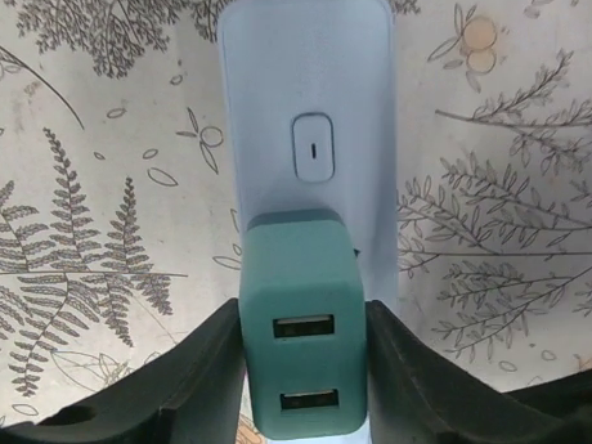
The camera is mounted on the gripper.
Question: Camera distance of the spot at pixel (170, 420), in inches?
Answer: 2.8 in.

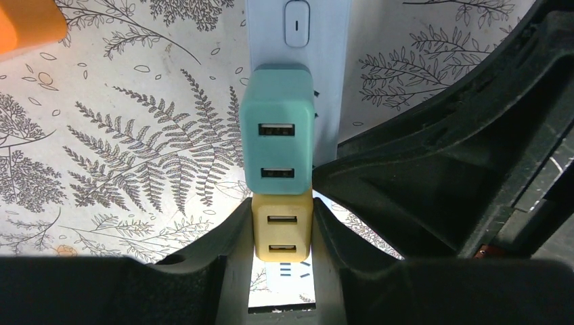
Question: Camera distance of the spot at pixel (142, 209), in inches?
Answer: 8.7 in.

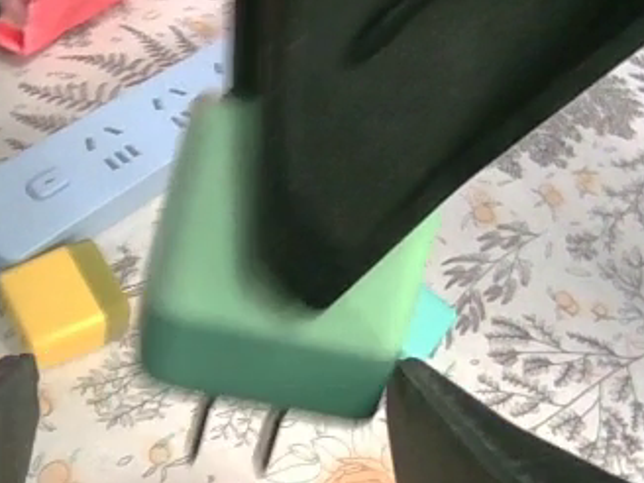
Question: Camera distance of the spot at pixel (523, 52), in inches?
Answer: 4.7 in.

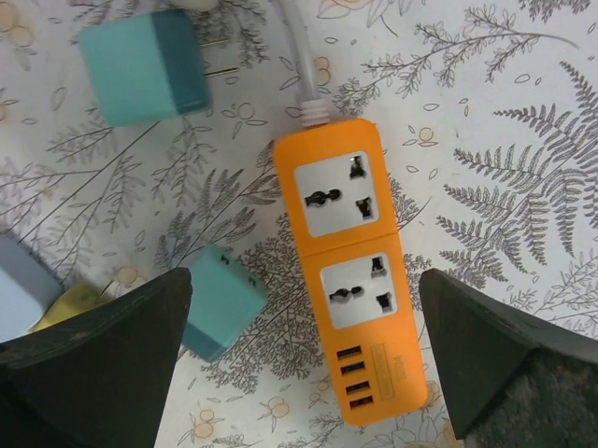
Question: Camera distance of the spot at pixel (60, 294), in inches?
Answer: 8.1 in.

